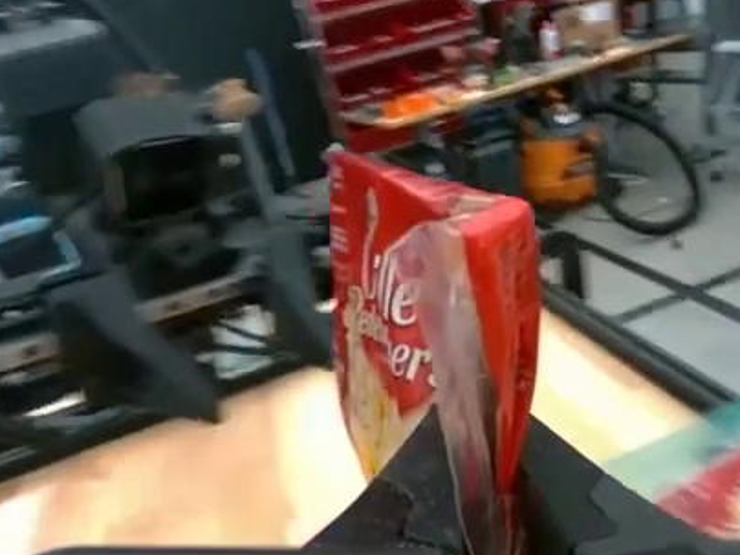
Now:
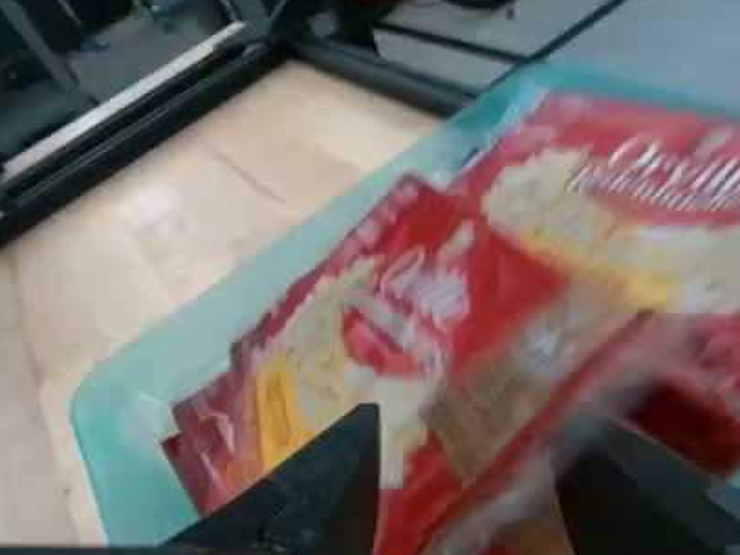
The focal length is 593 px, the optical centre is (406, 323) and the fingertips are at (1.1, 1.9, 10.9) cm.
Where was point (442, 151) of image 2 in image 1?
[695, 444]
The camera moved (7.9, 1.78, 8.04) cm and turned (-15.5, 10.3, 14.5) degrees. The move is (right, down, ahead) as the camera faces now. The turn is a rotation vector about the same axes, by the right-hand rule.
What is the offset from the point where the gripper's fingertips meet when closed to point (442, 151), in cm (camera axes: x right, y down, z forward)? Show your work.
Same point in image 1: (695, 444)
Lens distortion: small
Without the rotation = (695, 444) rotated by (15.5, -10.3, -14.5) degrees = (572, 223)
Parallax in x = 572 − 442 = 130 px
Pixels from centre = 572 − 406 = 166 px
Depth = (focal length × move right − pixels from centre × move ahead) ÷ parallax = (593 × 7.9 − 166 × 8.04) ÷ 130 = (4684.7 − 1334.64) ÷ 130 = 3350.06 ÷ 130 = 25.8 cm
Right of the camera = (x − centre x) × depth ÷ focal length = (442 − 406) × 25.8 ÷ 593 = 1.6 cm
Down from the camera = (y − centre y) × depth ÷ focal length = (151 − 323) × 25.8 ÷ 593 = -7.5 cm
From the fingertips = (right, down, depth) − fingertips = (1.6, -7.5, 25.8) − (1.1, 1.9, 10.9) = (0.5, -9.4, 14.9) cm
Between the fingers? no
